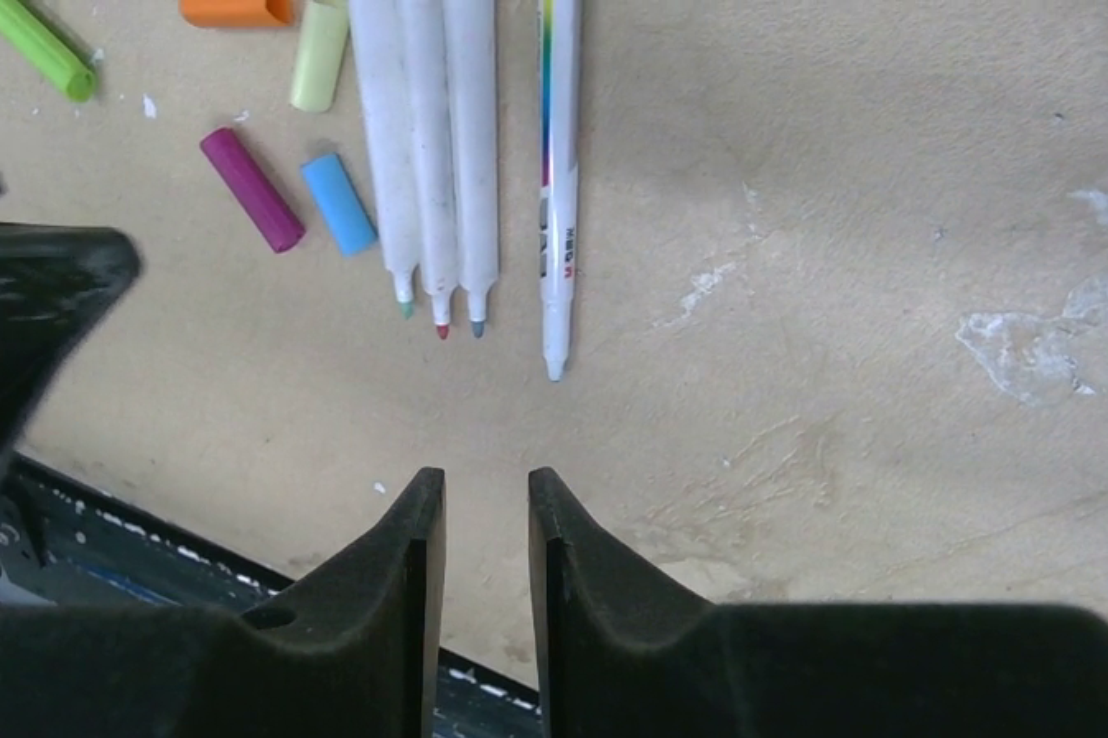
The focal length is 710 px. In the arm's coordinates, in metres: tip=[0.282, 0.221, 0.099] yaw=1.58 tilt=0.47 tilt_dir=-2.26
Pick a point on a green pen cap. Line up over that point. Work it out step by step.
Green pen cap: pixel (51, 48)
Going straight down, the gripper lands at: (593, 305)
Offset right in the picture ≈ -0.176 m
Offset up in the picture ≈ 0.067 m
Picture right, in the arm's axes = (cos(yaw), sin(yaw)) = (cos(1.58), sin(1.58)) = (-0.009, 1.000)
Picture up, in the arm's axes = (-sin(yaw), cos(yaw)) = (-1.000, -0.009)
Move = offset right × picture right + offset up × picture up = -0.176 × (-0.009, 1.000) + 0.067 × (-1.000, -0.009) = (-0.065, -0.177) m
Goal = tip + move = (0.282, 0.221) + (-0.065, -0.177) = (0.217, 0.044) m
Length of the move = √((-0.065)² + (-0.177)²) = 0.189 m
Lined up already (within 0.02 m)? 0.189 ≥ 0.02, so no
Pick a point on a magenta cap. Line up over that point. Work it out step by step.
Magenta cap: pixel (260, 198)
Going straight down, the gripper lands at: (593, 305)
Offset right in the picture ≈ -0.108 m
Offset up in the picture ≈ 0.025 m
Picture right, in the arm's axes = (cos(yaw), sin(yaw)) = (cos(1.58), sin(1.58)) = (-0.009, 1.000)
Picture up, in the arm's axes = (-sin(yaw), cos(yaw)) = (-1.000, -0.009)
Move = offset right × picture right + offset up × picture up = -0.108 × (-0.009, 1.000) + 0.025 × (-1.000, -0.009) = (-0.024, -0.108) m
Goal = tip + move = (0.282, 0.221) + (-0.024, -0.108) = (0.258, 0.113) m
Length of the move = √((-0.024)² + (-0.108)²) = 0.111 m
Lined up already (within 0.02 m)? 0.111 ≥ 0.02, so no
